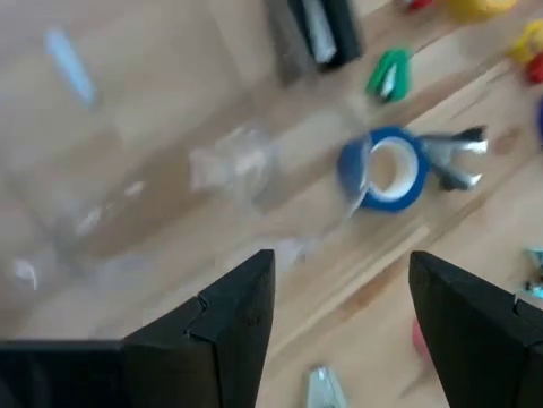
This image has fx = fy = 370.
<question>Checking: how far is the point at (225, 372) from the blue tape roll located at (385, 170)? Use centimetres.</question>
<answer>About 22.5 centimetres apart.</answer>
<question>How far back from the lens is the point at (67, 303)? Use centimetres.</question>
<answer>The point at (67, 303) sits about 23.6 centimetres away.</answer>
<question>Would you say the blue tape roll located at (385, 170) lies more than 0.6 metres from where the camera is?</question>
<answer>No</answer>
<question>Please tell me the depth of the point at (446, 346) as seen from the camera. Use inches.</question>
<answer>Roughly 3.0 inches from the viewpoint.</answer>
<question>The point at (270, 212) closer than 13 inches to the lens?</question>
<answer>Yes</answer>
